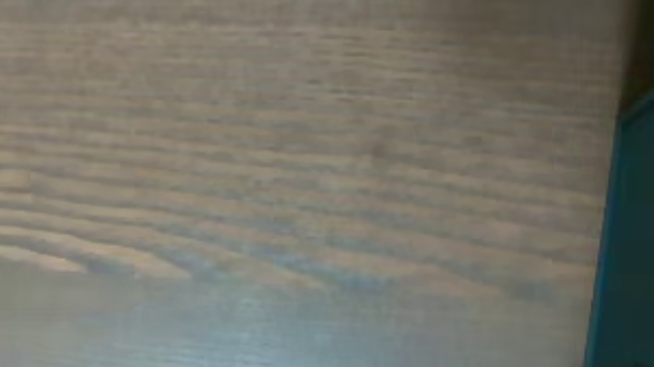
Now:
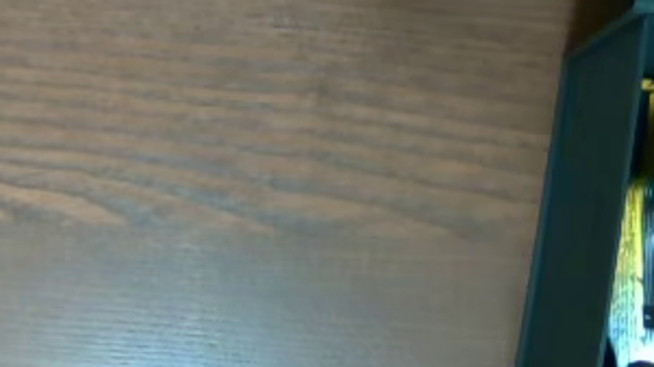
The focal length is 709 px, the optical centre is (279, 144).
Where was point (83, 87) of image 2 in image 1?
[155, 150]
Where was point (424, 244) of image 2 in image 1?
[479, 303]
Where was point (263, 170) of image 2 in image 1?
[321, 228]
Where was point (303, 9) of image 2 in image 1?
[359, 76]
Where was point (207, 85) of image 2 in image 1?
[269, 148]
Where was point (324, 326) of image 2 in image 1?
out of view
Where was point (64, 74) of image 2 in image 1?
[138, 138]
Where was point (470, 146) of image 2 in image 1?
[524, 207]
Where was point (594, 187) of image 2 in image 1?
[645, 248]
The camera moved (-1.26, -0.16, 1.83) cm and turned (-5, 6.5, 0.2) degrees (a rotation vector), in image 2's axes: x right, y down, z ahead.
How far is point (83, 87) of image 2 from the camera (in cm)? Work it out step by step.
Match in image 1: (155, 150)
Lens distortion: small
Corrected for the turn = (155, 150) rotated by (5, -6.5, -0.2) degrees = (69, 88)
Parallax in x = 69 − 83 = -14 px
Pixels from centre = 69 − 279 = -210 px
Depth = (focal length × move right − pixels from centre × move ahead) / parallax = (709 × (-1.26) − (-210) × 1.83) / (-14) = (-893.34 − (-384.3)) / (-14) = -509.04 / (-14) = 36.4 cm
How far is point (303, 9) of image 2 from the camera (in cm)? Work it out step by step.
Match in image 1: (359, 76)
Lens distortion: small
Corrected for the turn = (359, 76) rotated by (5, -6.5, -0.2) degrees = (278, 13)
Parallax in x = 278 − 303 = -25 px
Pixels from centre = 278 − 279 = -1 px
Depth = (focal length × move right − pixels from centre × move ahead) / parallax = (709 × (-1.26) − (-1) × 1.83) / (-25) = (-893.34 − (-1.83)) / (-25) = -891.51 / (-25) = 35.7 cm
